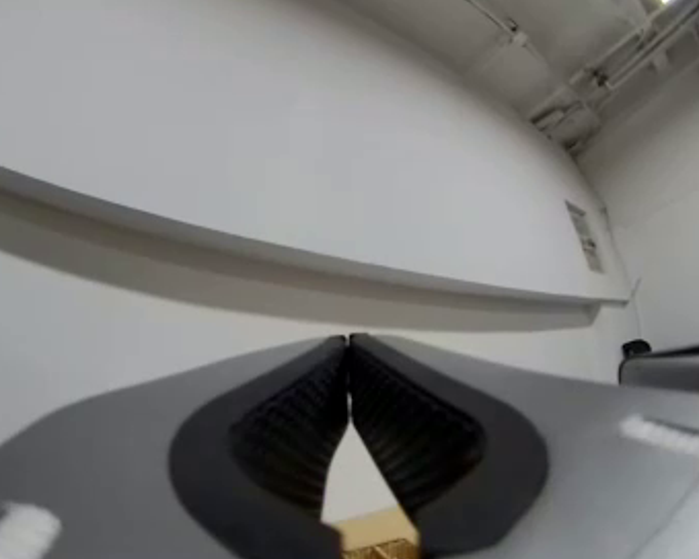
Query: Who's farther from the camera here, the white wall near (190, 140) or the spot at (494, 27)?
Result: spot at (494, 27)
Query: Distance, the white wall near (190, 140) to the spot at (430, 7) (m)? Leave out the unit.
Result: 1.72
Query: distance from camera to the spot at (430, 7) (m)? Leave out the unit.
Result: 1.37
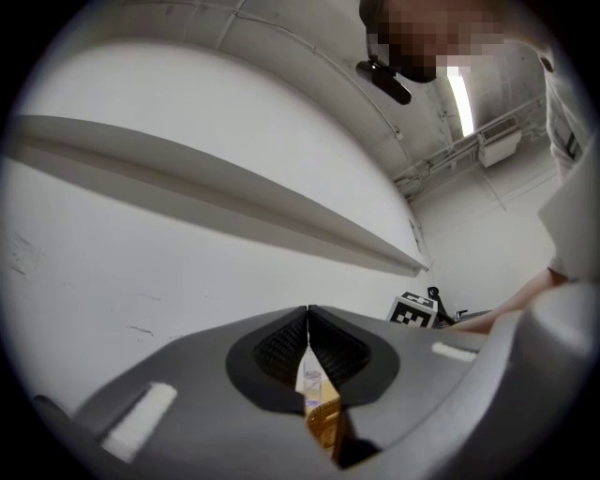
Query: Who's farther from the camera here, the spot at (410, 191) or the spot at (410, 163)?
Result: spot at (410, 191)
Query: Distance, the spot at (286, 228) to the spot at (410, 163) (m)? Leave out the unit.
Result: 2.66
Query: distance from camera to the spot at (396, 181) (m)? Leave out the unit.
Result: 2.32
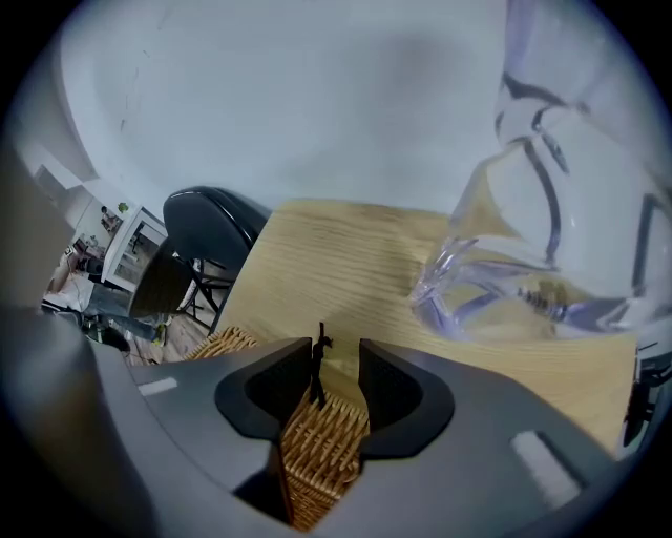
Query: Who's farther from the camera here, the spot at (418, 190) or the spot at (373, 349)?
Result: spot at (418, 190)
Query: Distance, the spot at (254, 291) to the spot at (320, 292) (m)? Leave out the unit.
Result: 0.07
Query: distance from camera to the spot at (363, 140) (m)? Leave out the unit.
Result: 0.10
